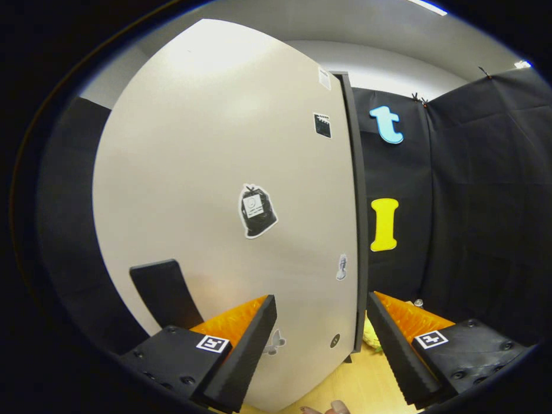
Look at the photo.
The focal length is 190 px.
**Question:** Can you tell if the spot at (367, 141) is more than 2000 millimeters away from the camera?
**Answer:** nope

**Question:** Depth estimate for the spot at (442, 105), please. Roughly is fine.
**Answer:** 628 millimeters

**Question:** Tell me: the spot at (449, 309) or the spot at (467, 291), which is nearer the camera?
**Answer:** the spot at (467, 291)

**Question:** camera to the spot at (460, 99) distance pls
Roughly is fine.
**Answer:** 470 millimeters

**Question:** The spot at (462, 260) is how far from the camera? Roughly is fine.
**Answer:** 583 millimeters

